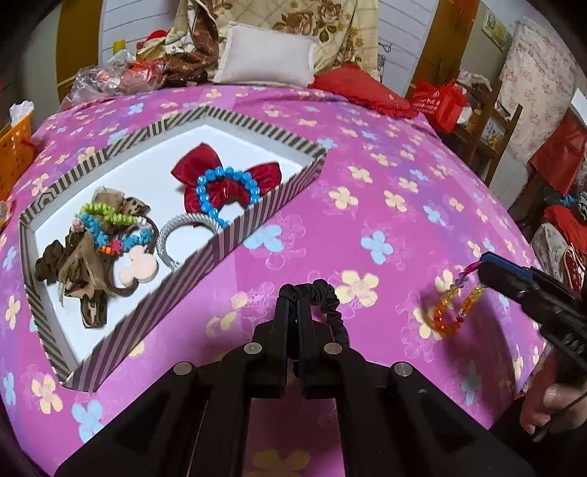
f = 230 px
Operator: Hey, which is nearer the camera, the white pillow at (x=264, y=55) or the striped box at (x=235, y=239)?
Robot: striped box
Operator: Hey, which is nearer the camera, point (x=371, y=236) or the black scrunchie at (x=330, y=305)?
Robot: black scrunchie at (x=330, y=305)
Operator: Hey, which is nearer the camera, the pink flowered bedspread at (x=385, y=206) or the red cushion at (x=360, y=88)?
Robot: pink flowered bedspread
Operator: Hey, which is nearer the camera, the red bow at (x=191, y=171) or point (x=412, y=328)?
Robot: point (x=412, y=328)
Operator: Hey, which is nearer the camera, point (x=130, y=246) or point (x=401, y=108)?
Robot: point (x=130, y=246)
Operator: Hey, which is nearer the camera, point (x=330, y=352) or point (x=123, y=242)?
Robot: point (x=330, y=352)
